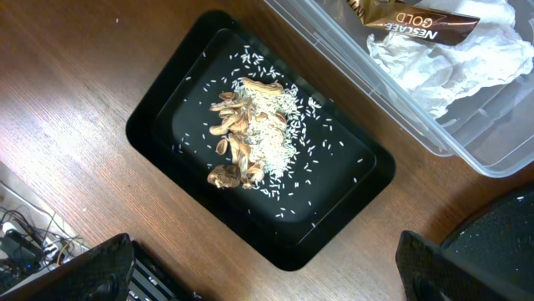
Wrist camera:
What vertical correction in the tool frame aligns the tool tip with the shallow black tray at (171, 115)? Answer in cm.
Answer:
down 4.0
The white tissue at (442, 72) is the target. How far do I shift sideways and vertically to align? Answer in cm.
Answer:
right 18.6 and up 2.2
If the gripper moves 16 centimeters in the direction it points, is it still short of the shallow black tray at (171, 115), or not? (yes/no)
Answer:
Yes
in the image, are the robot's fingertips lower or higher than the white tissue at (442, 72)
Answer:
Lower
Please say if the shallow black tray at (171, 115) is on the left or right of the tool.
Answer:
left
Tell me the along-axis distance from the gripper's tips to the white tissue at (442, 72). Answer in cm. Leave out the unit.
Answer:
22.3
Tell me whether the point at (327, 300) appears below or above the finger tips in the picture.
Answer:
Below
